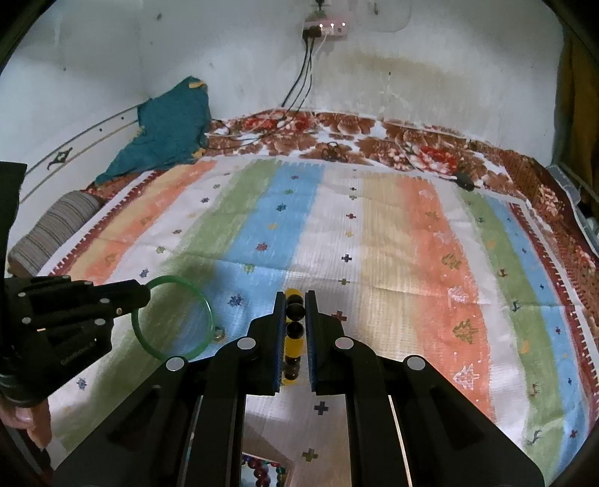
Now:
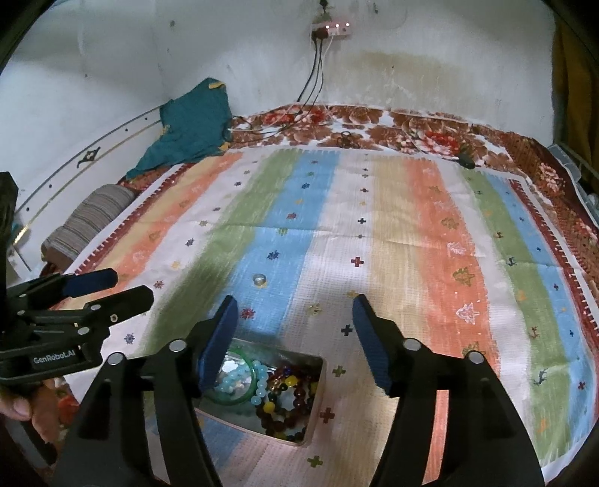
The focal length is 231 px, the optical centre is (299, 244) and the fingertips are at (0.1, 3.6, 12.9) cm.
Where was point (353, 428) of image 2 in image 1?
out of view
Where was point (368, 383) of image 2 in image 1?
[344, 475]
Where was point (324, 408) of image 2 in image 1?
out of view
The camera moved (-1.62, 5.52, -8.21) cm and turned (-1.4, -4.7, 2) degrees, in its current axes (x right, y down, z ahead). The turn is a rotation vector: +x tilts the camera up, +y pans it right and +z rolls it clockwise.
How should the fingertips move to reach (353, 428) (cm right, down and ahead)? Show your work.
In image 1: out of view, so can't triangulate
Estimated depth ≈ 18.3 cm
Right of the camera ≈ 5.8 cm
Down from the camera ≈ 19.6 cm
Offset = (right, down, depth) - fingertips = (5.8, 19.6, 18.3) - (0.1, 3.6, 12.9) = (5.7, 16.0, 5.4) cm
Between the fingers? no
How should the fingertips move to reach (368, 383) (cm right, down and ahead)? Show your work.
In image 1: (344, 475)
Lens distortion: too large to triangulate
Estimated depth ≈ 22.3 cm
Right of the camera ≈ 8.0 cm
Down from the camera ≈ 16.0 cm
Offset = (right, down, depth) - fingertips = (8.0, 16.0, 22.3) - (0.1, 3.6, 12.9) = (7.9, 12.4, 9.4) cm
Between the fingers? no
